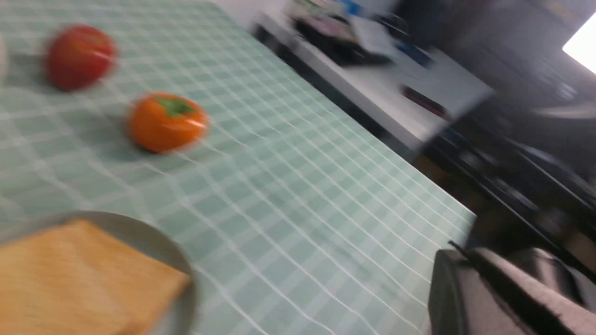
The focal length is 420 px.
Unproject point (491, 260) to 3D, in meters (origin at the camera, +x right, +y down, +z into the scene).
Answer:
(0.048, 0.022, 0.106)

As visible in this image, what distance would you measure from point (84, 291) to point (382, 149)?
0.587 m

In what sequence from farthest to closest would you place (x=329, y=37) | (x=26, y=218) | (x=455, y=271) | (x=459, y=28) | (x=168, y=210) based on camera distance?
(x=459, y=28)
(x=329, y=37)
(x=168, y=210)
(x=26, y=218)
(x=455, y=271)

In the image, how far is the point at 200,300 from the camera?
367mm

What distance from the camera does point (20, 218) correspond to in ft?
1.140

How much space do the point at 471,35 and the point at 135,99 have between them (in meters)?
1.876

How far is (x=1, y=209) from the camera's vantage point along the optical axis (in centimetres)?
34.6

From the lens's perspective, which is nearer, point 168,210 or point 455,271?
point 455,271

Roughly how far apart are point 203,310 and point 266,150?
281 mm

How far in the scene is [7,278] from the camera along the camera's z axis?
0.274 metres

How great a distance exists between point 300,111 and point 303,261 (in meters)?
0.342

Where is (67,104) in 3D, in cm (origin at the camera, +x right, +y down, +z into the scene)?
(-26.3, -7.7, 47.8)

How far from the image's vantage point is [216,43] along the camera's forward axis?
78.4 centimetres

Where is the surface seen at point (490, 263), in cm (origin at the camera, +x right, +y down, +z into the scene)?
(4.7, 2.3, 10.5)

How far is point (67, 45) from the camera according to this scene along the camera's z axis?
0.468 metres

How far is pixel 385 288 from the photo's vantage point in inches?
19.73

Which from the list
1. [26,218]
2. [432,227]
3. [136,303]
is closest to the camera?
[136,303]

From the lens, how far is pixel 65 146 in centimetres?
43.1

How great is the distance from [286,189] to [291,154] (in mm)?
83

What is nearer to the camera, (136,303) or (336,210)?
(136,303)

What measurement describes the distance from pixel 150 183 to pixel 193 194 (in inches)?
1.85

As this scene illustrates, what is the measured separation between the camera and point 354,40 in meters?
1.015

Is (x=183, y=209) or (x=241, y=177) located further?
(x=241, y=177)
